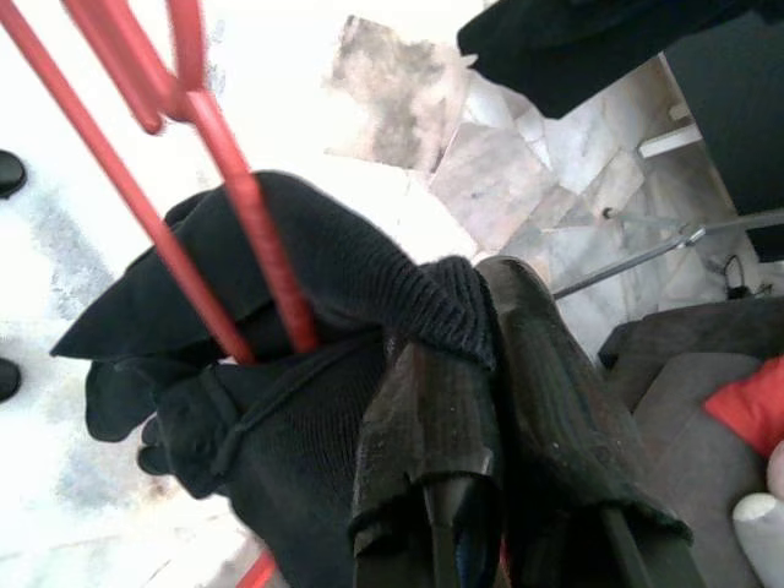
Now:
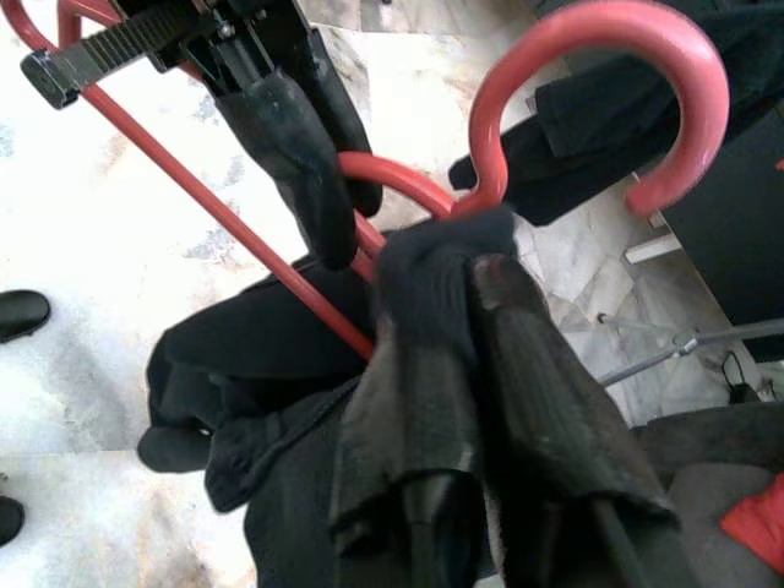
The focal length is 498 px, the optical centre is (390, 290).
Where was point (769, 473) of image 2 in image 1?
[758, 360]
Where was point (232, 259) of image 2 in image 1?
hidden
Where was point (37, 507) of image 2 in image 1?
[33, 369]
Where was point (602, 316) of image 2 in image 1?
[608, 211]
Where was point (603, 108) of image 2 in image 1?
out of view
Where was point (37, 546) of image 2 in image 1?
[36, 405]
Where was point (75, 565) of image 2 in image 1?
[75, 423]
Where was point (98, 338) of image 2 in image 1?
[81, 206]
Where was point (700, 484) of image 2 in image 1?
[688, 372]
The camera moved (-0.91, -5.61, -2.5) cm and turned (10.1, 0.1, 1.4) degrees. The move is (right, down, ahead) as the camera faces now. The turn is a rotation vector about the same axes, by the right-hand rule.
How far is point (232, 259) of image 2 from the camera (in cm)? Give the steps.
Same point in image 1: hidden, so can't triangulate
Depth by eye ≈ 86.4 cm
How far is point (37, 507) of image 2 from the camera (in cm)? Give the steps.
Same point in image 1: (33, 369)
Lens distortion: small
Corrected for the turn = (33, 369) rotated by (-10.1, -0.1, -1.4) degrees = (18, 472)
Disparity in y = 472 - 507 = -35 px
Pixels from centre = 472 - 290 = 182 px
Depth = (focal length * move down - pixels from centre * move ahead) / disparity = (498 * (-5.61) - 182 * (-2.5)) / (-35) = (-2793.78 - (-455)) / (-35) = -2338.78 / (-35) = 66.8 cm
